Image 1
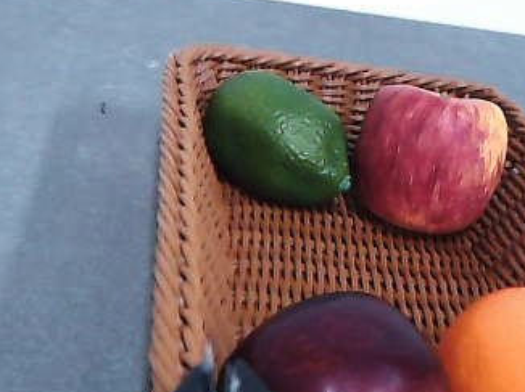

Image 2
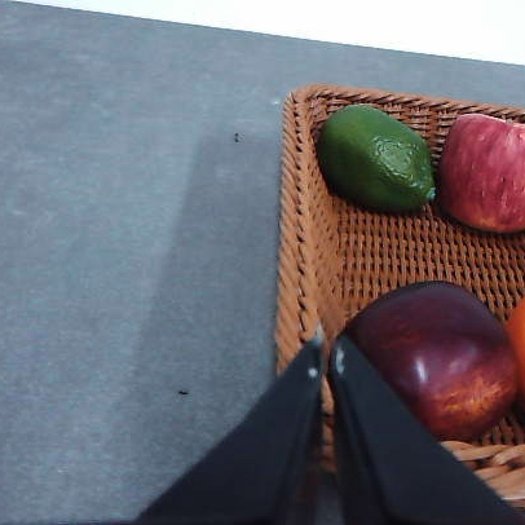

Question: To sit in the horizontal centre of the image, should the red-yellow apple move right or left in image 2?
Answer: left

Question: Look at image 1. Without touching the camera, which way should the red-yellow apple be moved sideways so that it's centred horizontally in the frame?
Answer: left

